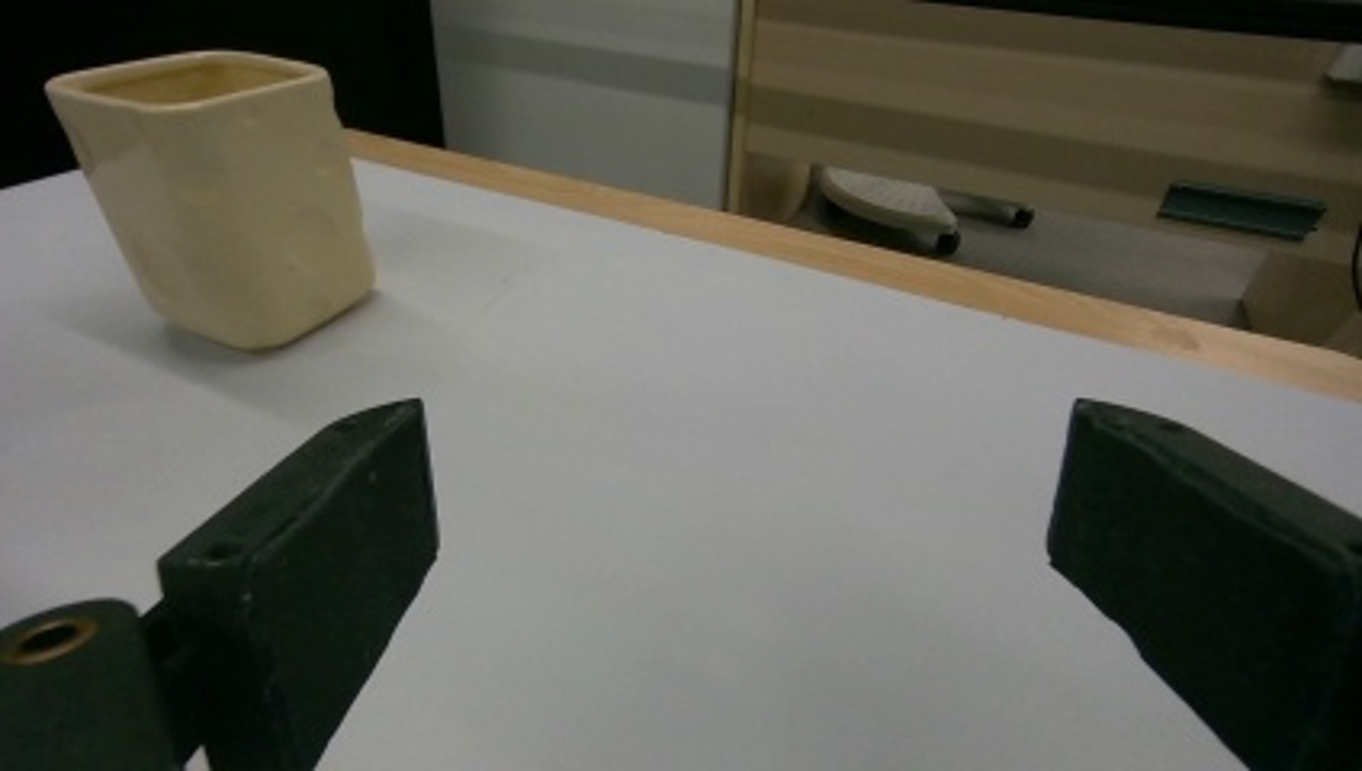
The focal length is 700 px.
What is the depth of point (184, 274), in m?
0.288
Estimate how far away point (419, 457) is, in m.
0.089
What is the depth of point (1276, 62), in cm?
102.5
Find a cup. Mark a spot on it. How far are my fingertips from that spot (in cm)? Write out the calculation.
Where the fingertips would meet: pixel (734, 425), depth: about 11.2 cm
Cup: pixel (207, 136), depth: about 25.8 cm
Forward = object depth - fingertip depth = 25.8 - 11.2 = 14.6 cm
Right of the fingertips: about -18.4 cm
Down from the fingertips: about -9.9 cm
Straight-line distance = sqrt(forward^2 + right^2 + down^2) = sqrt(14.6^2 + (-18.4)^2 + (-9.9)^2) = 25.5 cm
